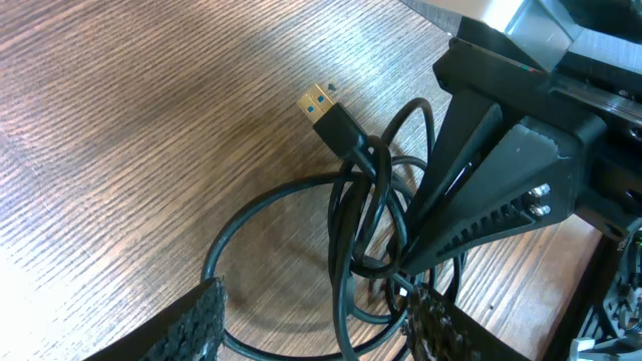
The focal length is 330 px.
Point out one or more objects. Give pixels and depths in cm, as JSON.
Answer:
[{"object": "USB plug", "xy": [324, 108], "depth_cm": 13.5}]

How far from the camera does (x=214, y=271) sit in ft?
0.555

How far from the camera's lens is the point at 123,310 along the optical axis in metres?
0.155

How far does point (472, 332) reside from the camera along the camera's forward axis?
6.5 centimetres

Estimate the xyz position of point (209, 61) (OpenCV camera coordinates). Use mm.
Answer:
(-61, -64, 174)

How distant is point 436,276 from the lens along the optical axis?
0.257m

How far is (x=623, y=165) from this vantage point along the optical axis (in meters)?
0.115

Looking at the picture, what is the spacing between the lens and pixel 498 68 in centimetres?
12.3

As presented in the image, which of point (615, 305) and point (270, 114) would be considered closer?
point (270, 114)

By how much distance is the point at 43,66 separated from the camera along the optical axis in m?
0.140

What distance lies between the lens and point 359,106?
22.2 cm

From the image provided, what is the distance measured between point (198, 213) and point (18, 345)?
3.50 inches

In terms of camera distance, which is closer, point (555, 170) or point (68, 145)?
point (555, 170)

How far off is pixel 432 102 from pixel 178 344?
0.243m

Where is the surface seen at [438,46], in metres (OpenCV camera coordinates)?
(0.094, -0.108, 0.260)

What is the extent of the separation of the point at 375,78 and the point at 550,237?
27.1cm

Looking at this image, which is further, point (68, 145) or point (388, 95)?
point (388, 95)

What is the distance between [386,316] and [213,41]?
201mm
